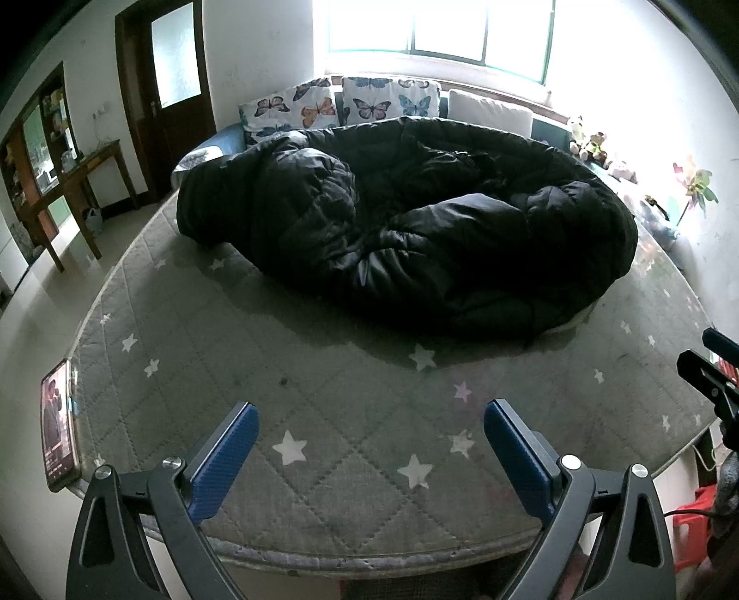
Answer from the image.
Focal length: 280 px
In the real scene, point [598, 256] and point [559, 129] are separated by 1.626 m, point to point.
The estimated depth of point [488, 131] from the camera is 0.272 m.
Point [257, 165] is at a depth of 0.232 m.
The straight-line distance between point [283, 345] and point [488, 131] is 0.351 m.
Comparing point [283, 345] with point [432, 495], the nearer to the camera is point [432, 495].
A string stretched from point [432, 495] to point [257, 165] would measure 0.330 m.
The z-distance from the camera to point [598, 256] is 0.213 m.
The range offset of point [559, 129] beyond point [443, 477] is 0.886 m.
